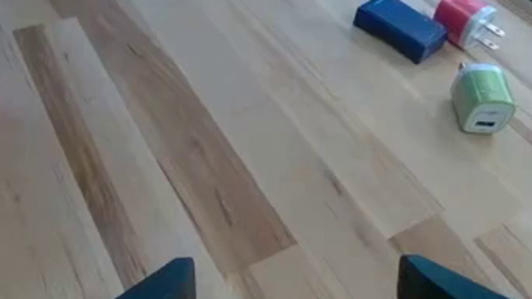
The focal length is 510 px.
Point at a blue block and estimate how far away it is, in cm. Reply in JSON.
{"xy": [389, 19], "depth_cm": 36.9}
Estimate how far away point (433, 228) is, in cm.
27.7
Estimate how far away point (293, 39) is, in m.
0.367
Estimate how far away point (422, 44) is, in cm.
35.6
